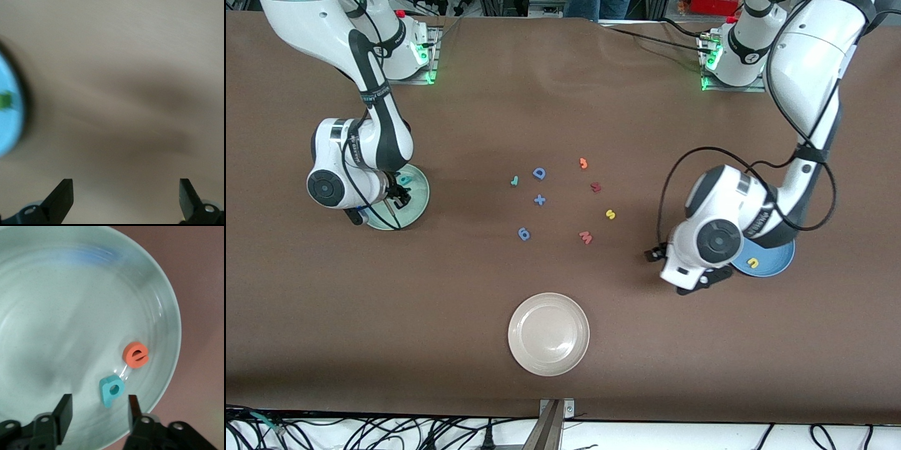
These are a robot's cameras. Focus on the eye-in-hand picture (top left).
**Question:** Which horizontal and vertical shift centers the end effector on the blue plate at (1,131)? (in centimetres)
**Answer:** 18.8 cm to the left and 2.9 cm up

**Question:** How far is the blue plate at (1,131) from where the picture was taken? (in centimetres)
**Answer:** 25.9 cm

